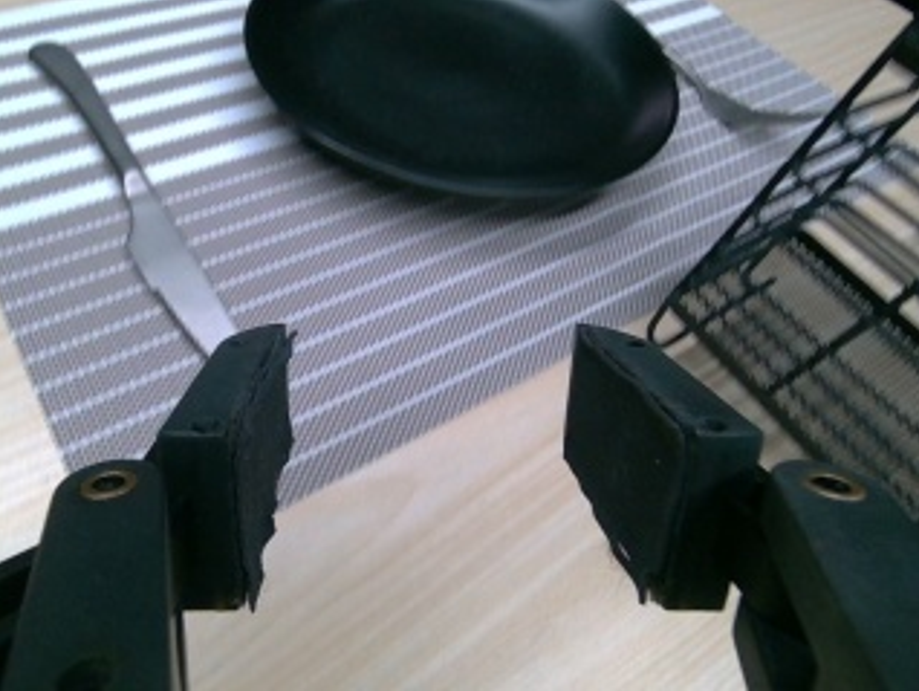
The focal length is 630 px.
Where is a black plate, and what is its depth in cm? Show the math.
Location: (486, 96)
Edges: (273, 98), (677, 98)
Apparent span = 677 - 273 = 404 px
Real span ≈ 19.0 cm
Depth = focal length * real span / apparent span = 630 * 19.0 / 404 = 29.6 cm
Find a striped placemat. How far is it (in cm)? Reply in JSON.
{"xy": [432, 290], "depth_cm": 25.2}
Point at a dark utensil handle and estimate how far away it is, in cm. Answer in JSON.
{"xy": [53, 56], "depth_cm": 30.1}
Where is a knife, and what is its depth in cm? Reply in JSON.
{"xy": [163, 258], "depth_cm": 24.4}
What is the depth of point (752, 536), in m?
0.071
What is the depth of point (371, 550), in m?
0.194
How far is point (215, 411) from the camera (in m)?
0.078
